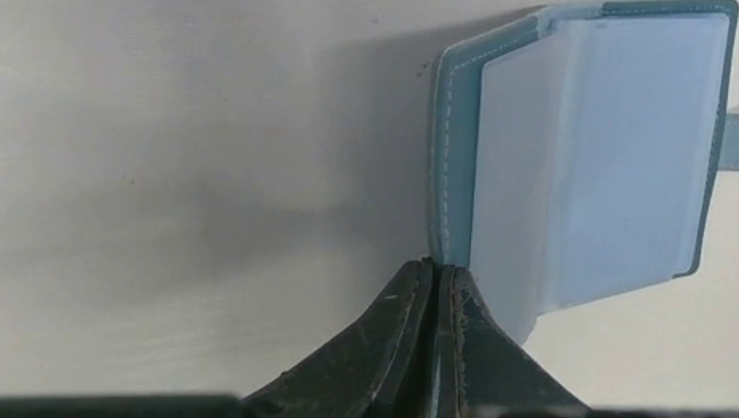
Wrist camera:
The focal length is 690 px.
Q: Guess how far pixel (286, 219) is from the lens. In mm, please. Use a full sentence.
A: The camera is separated from pixel (286, 219) by 192 mm.
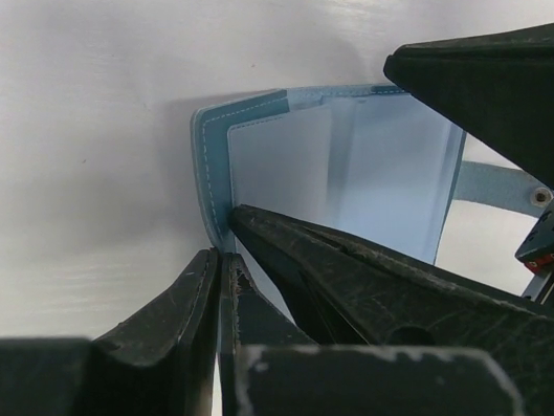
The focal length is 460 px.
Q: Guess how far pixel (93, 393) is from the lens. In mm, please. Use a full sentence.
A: The camera is separated from pixel (93, 393) by 34 mm.
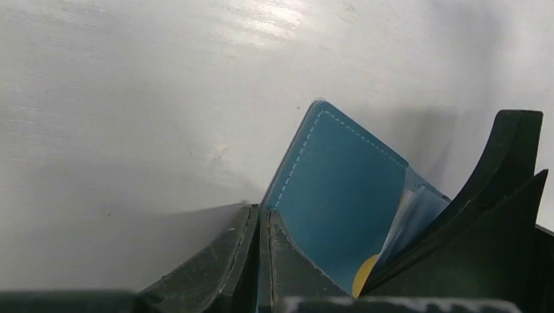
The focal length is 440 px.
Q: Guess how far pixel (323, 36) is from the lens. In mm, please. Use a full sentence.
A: The camera is separated from pixel (323, 36) by 151 mm.
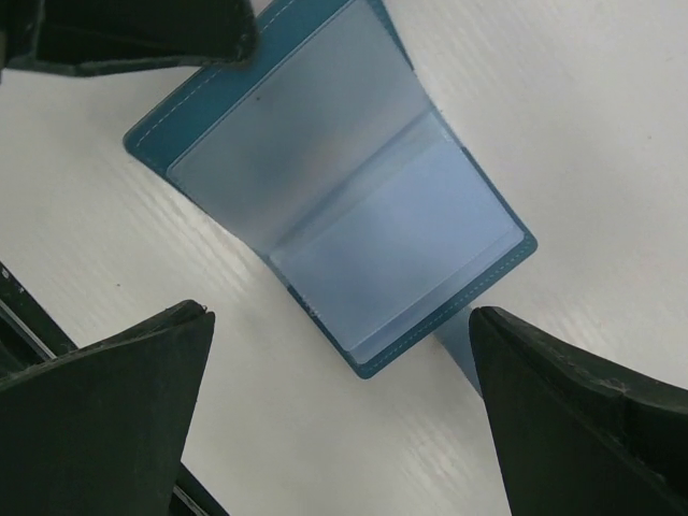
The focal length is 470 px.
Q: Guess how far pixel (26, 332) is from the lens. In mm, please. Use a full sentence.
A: The camera is separated from pixel (26, 332) by 226 mm.
